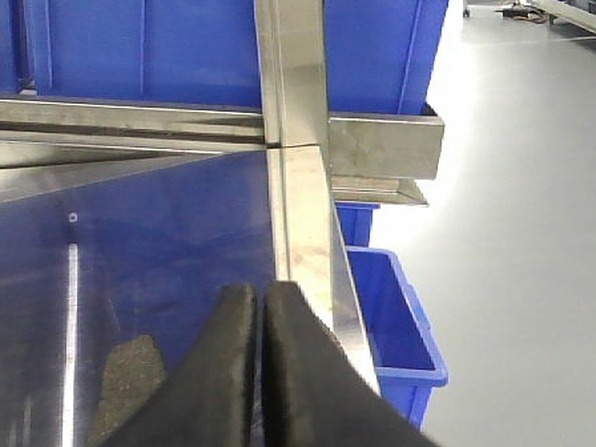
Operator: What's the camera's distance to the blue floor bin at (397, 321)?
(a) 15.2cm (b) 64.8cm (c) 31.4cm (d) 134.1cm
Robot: d
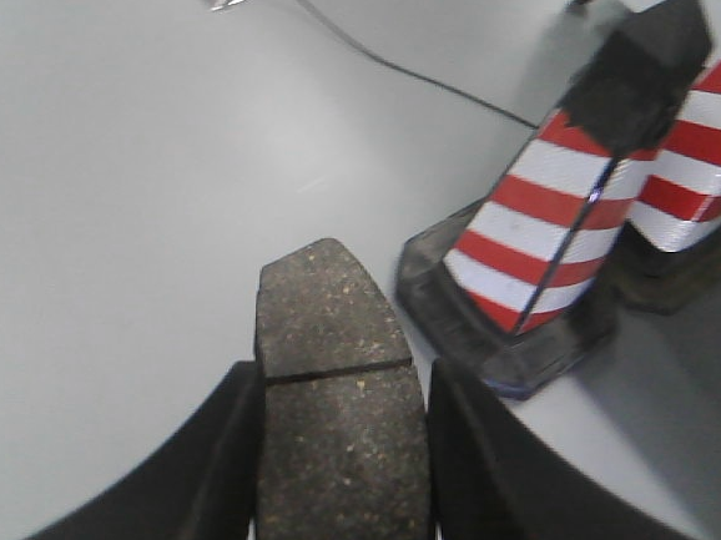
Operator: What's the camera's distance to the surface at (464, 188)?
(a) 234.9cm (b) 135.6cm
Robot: b
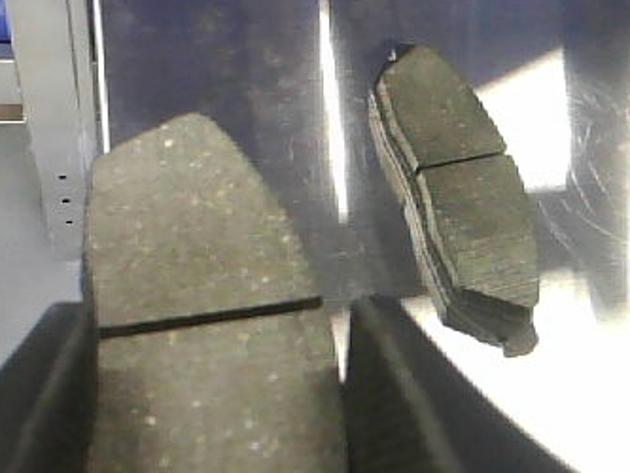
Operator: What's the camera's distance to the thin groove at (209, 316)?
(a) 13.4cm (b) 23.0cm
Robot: a
